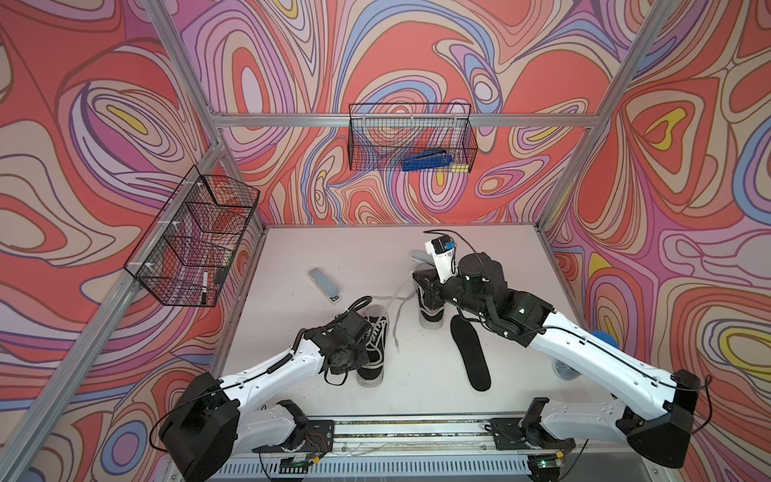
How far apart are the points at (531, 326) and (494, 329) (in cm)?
5.8
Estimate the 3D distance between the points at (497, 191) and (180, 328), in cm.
114.2
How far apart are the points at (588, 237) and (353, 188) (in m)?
0.836
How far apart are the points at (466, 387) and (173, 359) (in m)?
0.792
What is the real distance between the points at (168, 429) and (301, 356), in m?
0.209
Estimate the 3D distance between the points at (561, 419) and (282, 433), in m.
0.577
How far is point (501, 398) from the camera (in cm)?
82.7
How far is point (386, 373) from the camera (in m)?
0.855
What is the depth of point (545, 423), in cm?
62.2
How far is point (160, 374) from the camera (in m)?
0.725
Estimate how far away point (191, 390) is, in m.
0.428
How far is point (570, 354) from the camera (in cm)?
44.9
